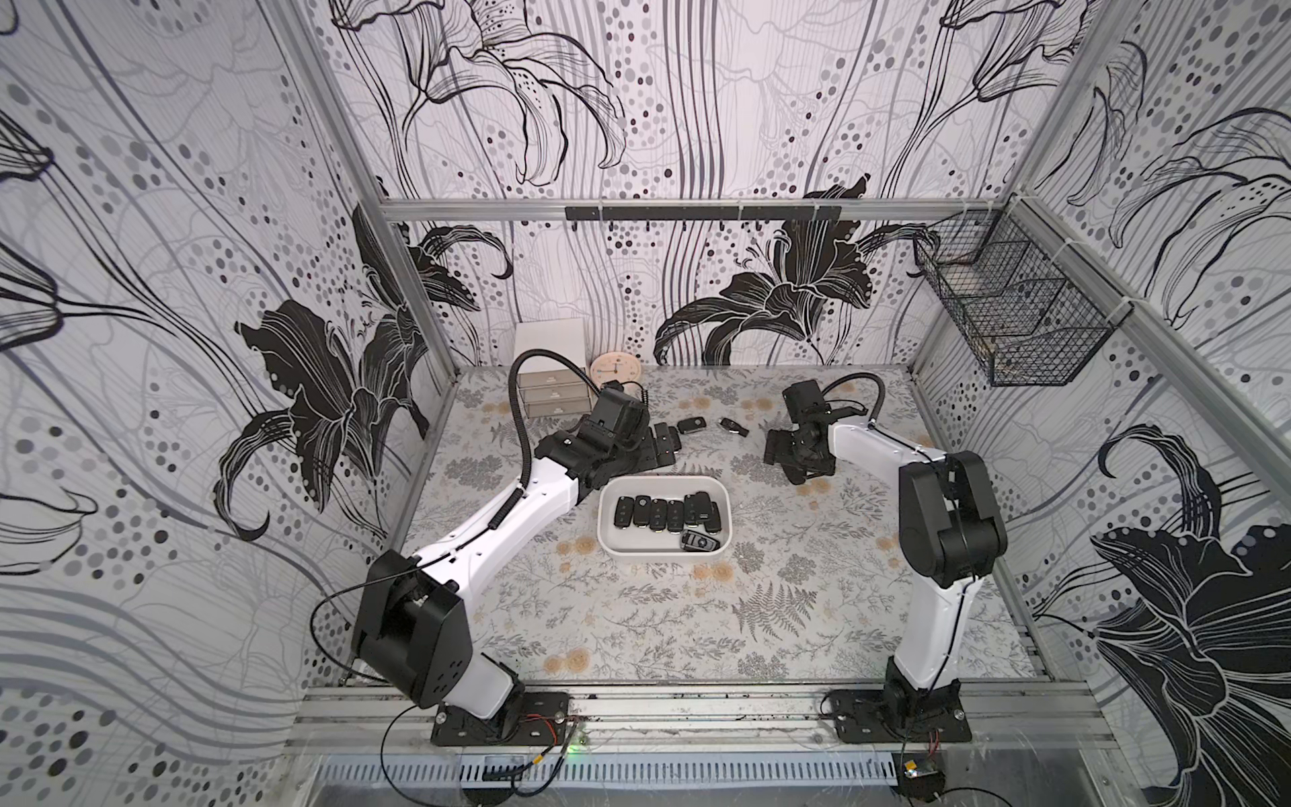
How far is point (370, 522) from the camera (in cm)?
94.5
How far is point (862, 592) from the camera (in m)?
0.878
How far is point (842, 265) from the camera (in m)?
1.064
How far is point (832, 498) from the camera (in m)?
1.001
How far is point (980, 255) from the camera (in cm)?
99.5
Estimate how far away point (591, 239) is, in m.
1.008
